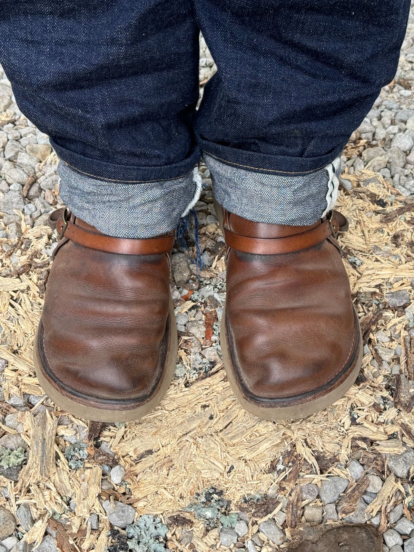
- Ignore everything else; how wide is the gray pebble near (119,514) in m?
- 0.02 m.
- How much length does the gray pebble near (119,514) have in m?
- 0.03 m.
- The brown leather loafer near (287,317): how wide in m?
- 0.11 m.
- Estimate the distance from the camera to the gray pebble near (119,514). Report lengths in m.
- 0.58 m.
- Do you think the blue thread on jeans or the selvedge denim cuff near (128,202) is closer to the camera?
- The selvedge denim cuff.
